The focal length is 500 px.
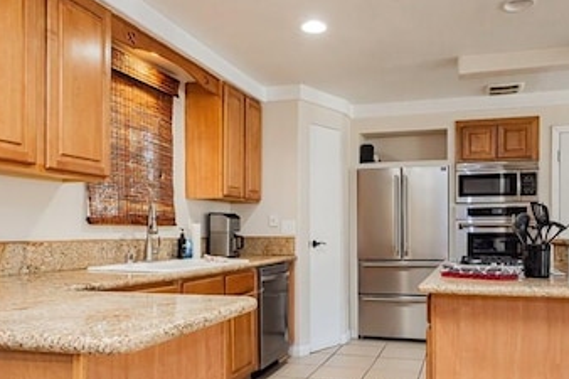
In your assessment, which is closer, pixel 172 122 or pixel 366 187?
pixel 172 122

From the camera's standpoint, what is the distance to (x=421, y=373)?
3.69 metres

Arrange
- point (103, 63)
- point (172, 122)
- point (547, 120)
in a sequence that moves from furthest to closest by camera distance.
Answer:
point (547, 120), point (172, 122), point (103, 63)

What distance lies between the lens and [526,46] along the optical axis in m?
3.51

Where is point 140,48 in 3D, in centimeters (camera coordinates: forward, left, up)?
(306, 82, 80)

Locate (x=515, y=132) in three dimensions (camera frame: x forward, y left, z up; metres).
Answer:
(4.62, -2.18, 0.53)

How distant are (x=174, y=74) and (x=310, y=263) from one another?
6.45ft

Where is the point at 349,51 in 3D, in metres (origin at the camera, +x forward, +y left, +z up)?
(3.67, -0.48, 0.97)

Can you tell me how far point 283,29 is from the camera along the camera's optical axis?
3314 millimetres

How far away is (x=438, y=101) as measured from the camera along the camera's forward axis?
4.88 metres

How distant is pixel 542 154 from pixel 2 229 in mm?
4320

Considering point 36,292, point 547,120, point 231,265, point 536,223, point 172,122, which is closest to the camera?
point 36,292

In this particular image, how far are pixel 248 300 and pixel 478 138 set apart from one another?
3.99 metres

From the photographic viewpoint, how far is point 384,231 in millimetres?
4869

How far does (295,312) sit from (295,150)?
56.3 inches

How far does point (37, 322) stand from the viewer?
3.60 feet

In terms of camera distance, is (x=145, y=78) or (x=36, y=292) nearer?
(x=36, y=292)

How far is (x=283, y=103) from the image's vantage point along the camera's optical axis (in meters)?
4.59

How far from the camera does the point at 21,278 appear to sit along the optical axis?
2.30 m

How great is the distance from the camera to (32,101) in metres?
2.22

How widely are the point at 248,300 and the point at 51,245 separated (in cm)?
177

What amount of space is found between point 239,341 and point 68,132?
1705 mm

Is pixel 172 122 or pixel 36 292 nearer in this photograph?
pixel 36 292
